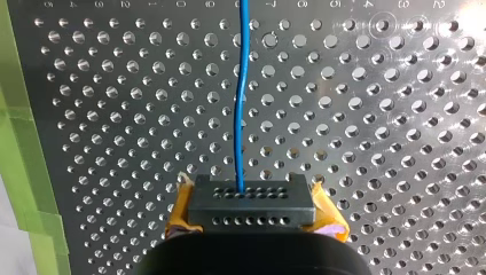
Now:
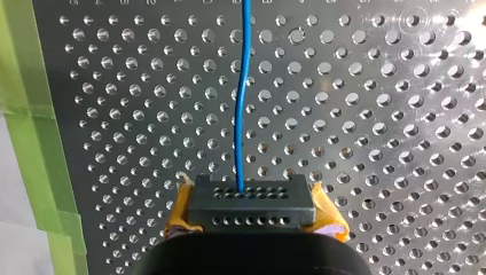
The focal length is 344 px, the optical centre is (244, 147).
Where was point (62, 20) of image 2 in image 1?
[37, 22]
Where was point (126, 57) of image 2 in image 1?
[103, 60]
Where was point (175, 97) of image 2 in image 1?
[153, 100]
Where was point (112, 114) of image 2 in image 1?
[90, 116]
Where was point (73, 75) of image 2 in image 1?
[50, 77]
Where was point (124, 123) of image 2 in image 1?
[102, 125]
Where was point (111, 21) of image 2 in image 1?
[86, 23]
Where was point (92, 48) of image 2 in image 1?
[68, 50]
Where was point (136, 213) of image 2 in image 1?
[117, 214]
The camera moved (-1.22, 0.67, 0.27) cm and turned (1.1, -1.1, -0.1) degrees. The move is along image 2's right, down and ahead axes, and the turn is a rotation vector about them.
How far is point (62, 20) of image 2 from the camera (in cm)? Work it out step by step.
In image 1: (37, 22)
Lens distortion: small
Corrected for the turn = (37, 22) rotated by (-1.1, 1.1, 0.1) degrees = (47, 30)
Parallax in x = 47 - 62 = -15 px
Pixels from centre = 47 - 244 = -197 px
Depth = (focal length * move right - pixels from centre * move ahead) / parallax = (344 * (-1.22) - (-197) * 0.27) / (-15) = (-419.68 - (-53.19)) / (-15) = -366.49 / (-15) = 24.4 cm
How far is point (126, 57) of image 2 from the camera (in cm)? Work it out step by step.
In image 1: (103, 60)
Lens distortion: small
Corrected for the turn = (103, 60) rotated by (-1.1, 1.1, 0.1) degrees = (111, 67)
Parallax in x = 111 - 126 = -15 px
Pixels from centre = 111 - 244 = -133 px
Depth = (focal length * move right - pixels from centre * move ahead) / parallax = (344 * (-1.22) - (-133) * 0.27) / (-15) = (-419.68 - (-35.91)) / (-15) = -383.77 / (-15) = 25.6 cm
